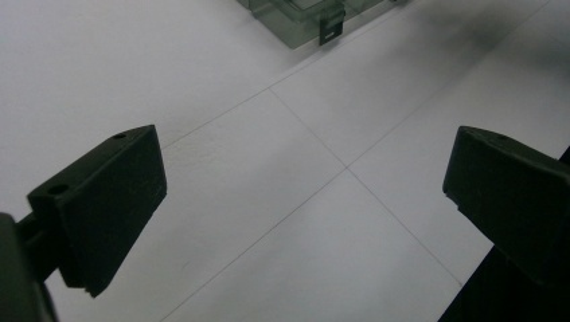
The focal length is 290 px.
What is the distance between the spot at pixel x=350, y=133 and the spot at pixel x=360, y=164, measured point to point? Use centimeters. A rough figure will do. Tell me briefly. The distance from the spot at pixel x=350, y=133 to the spot at pixel x=360, y=164 is 3 cm.
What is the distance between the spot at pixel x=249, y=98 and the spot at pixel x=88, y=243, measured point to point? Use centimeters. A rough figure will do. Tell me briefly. The distance from the spot at pixel x=249, y=98 to the spot at pixel x=88, y=243 is 19 cm.
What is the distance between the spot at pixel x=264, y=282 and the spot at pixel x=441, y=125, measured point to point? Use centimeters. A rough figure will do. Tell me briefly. The distance from the spot at pixel x=264, y=282 to the spot at pixel x=441, y=125 is 19 cm.
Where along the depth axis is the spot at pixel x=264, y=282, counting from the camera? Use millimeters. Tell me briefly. Measured from the camera, the spot at pixel x=264, y=282 is 176 mm away.
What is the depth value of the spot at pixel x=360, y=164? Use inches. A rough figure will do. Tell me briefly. From the lens, the spot at pixel x=360, y=164 is about 9 in away.
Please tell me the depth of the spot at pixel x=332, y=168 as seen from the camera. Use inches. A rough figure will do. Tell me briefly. The depth of the spot at pixel x=332, y=168 is 9 in.
